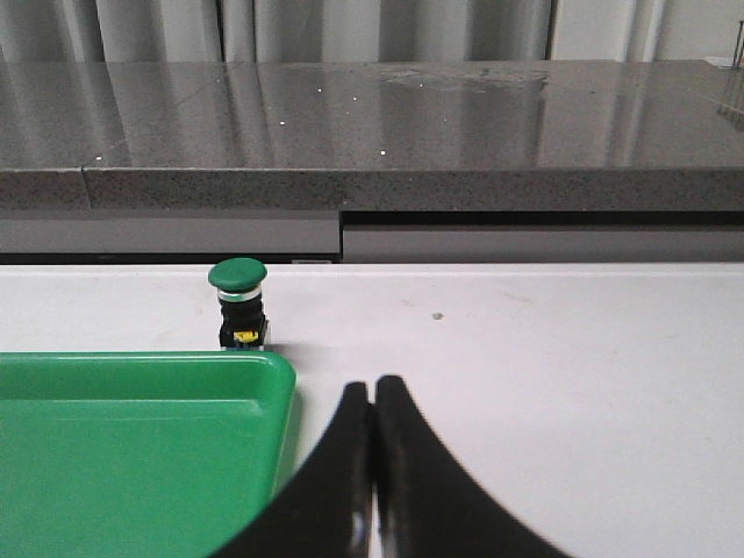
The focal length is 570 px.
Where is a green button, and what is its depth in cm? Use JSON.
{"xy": [238, 273], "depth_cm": 38.3}
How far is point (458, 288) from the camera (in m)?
0.516
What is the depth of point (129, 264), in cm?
56.4
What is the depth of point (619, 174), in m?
0.501
